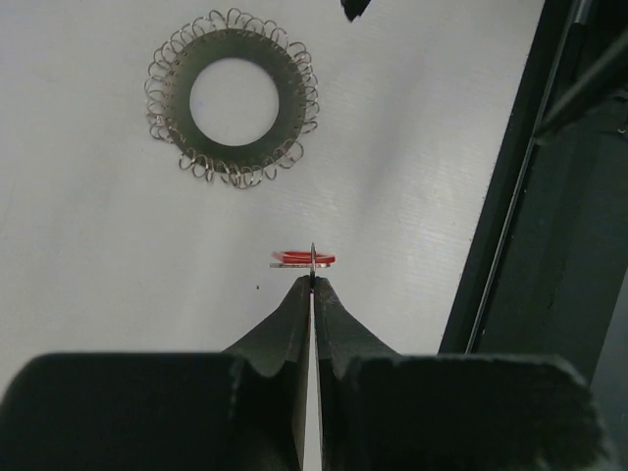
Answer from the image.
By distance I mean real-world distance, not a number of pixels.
Question: What is the distance between point (x=114, y=125) and point (x=271, y=120), measured point to point?
Answer: Roughly 15.1 centimeters.

Question: Estimate the camera's range to point (x=32, y=215).
Answer: Roughly 36.4 centimeters.

Question: From the camera, how far is point (x=359, y=192)?
Answer: Roughly 38.3 centimeters.

Question: Tell me the distance between the camera and point (x=114, y=125).
Answer: Roughly 36.7 centimeters.

Question: Point (x=271, y=120): more than 17 centimeters from the lens or not?
Answer: Yes.

Question: point (x=212, y=185) further than 29 centimeters from cam
Answer: Yes.

Question: what is distance of point (x=69, y=206) to the camera
Answer: Roughly 36.6 centimeters.

